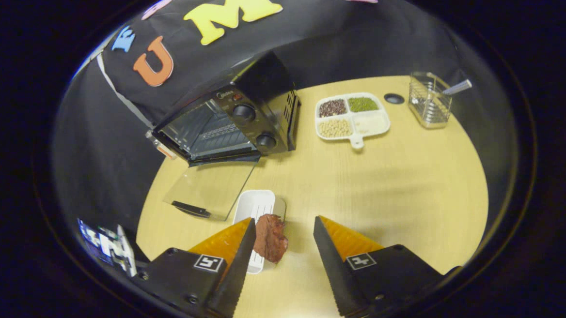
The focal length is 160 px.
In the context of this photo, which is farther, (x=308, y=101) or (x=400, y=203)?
(x=308, y=101)

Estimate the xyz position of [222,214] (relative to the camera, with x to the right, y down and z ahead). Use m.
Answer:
(-0.131, 0.137, 0.299)

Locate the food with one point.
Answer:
(269,237)

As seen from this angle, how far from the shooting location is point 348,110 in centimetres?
32.3

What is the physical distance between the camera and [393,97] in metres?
0.307

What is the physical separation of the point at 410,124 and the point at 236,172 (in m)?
0.423

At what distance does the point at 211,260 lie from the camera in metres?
0.063

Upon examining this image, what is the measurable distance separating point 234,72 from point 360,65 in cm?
50.3

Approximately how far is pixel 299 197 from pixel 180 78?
803 millimetres

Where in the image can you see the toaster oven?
(227,122)

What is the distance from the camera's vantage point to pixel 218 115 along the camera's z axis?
1.691 feet

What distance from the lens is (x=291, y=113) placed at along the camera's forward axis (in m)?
0.350

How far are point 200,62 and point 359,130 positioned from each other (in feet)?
2.269

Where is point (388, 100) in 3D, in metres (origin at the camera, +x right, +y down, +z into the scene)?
(0.275, -0.175, 0.307)

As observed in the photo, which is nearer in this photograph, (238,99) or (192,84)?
(238,99)

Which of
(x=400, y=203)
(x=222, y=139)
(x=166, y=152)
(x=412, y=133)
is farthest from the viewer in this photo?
(x=166, y=152)

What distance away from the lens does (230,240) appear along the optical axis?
9.7 cm

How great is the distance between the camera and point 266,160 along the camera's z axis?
0.347 m

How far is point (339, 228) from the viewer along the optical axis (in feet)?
0.364
